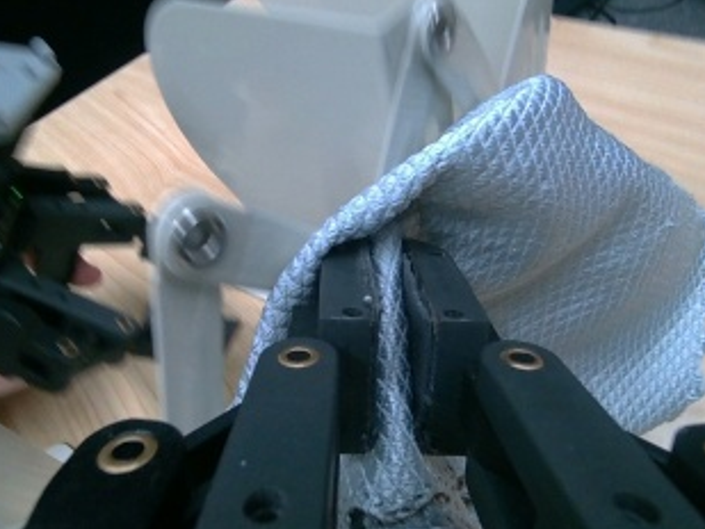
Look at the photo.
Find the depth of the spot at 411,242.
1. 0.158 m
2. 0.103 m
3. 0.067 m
2
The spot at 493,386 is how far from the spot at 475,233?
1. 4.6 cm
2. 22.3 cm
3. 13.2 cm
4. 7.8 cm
1
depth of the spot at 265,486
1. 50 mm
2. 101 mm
1
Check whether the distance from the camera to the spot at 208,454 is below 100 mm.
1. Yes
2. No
1
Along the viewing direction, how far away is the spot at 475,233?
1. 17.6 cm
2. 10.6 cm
2
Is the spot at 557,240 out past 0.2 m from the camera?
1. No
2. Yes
1
